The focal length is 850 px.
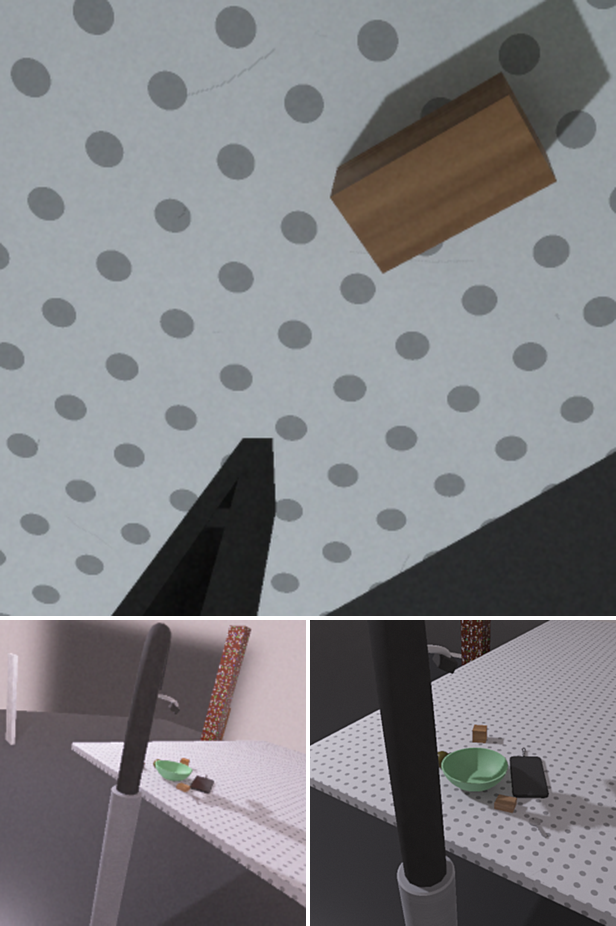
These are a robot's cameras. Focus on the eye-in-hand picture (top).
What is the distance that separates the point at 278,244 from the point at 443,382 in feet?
0.236

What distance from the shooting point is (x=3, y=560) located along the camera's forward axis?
0.345m

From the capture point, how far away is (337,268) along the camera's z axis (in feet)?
0.860

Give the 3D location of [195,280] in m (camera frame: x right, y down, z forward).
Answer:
(-0.035, -0.009, 0.270)

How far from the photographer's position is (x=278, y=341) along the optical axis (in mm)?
278

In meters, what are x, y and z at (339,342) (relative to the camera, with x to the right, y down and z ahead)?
(0.011, 0.011, 0.276)

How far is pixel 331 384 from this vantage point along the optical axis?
0.933ft

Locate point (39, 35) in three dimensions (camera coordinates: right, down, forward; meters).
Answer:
(-0.073, -0.074, 0.237)

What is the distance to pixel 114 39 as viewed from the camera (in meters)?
0.235

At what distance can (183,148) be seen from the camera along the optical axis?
249 millimetres

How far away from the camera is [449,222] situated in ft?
0.741

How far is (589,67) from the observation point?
0.222 m

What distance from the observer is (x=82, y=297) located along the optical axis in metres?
0.278
